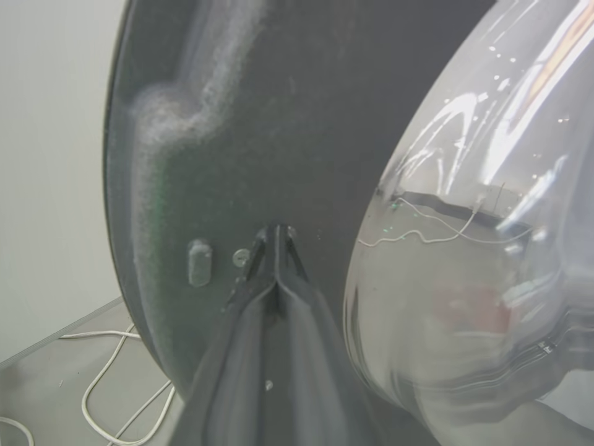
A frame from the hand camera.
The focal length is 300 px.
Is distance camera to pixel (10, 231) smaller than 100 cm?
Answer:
Yes.
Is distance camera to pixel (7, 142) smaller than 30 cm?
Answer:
No.
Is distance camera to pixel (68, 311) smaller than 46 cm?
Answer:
No.
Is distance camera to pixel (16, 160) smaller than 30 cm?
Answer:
No.
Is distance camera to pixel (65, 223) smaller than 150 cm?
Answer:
Yes.
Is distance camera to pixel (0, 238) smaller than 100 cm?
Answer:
Yes.
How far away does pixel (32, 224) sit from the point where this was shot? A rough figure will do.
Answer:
58 cm.
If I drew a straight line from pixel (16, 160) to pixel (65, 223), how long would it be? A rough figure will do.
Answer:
16 cm.
